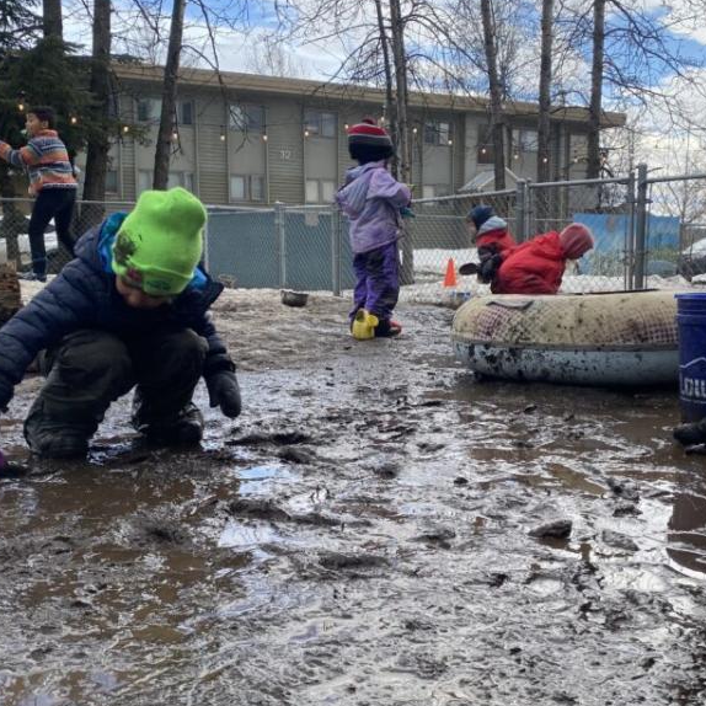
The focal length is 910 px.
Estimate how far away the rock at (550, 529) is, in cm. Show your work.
Endpoints: (528, 532), (571, 532)
Actual span ≈ 13.7 cm
Span in the image = 571 - 528 = 43 px
Depth = focal length * actual span / span in the image = 910 * 13.7 / 43 = 289.9 cm
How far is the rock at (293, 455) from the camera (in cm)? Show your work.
Endpoints: (277, 454), (315, 458)
Actual span ≈ 17.0 cm
Span in the image = sqrt((315 - 277)^2 + (458 - 454)^2) = 38 px
Depth = focal length * actual span / span in the image = 910 * 17.0 / 38 = 407.1 cm
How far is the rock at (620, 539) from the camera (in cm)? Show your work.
Endpoints: (601, 537), (638, 546)
Actual span ≈ 11.9 cm
Span in the image = sqrt((638 - 601)^2 + (546 - 537)^2) = 38 px
Depth = focal length * actual span / span in the image = 910 * 11.9 / 38 = 285.0 cm
